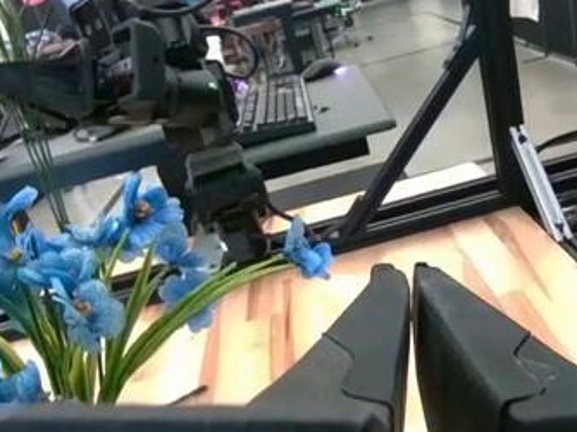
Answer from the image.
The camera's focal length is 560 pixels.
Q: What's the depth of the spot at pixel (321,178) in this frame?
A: approximately 39.1 in
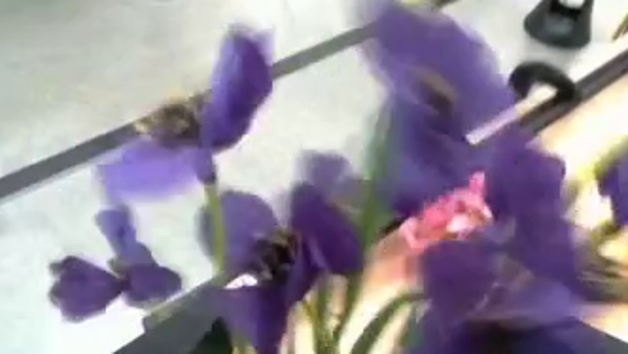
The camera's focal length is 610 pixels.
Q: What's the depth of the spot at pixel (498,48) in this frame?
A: approximately 89.5 in
